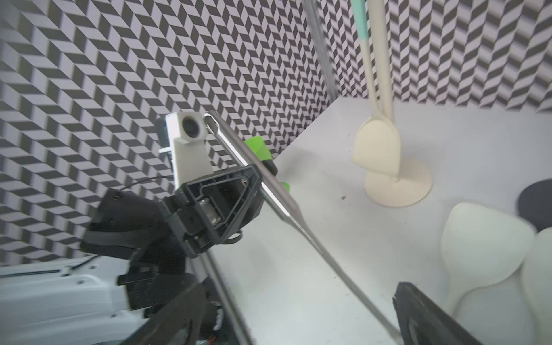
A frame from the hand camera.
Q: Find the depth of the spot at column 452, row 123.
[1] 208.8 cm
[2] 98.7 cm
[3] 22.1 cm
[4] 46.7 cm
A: [4] 46.7 cm
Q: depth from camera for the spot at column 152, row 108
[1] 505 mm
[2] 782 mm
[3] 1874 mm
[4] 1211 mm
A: [1] 505 mm
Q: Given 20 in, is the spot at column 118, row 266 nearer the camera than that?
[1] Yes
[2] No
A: [1] Yes
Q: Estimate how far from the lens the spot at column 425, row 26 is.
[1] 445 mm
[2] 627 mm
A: [1] 445 mm
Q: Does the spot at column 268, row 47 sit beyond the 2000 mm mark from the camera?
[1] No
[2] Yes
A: [1] No
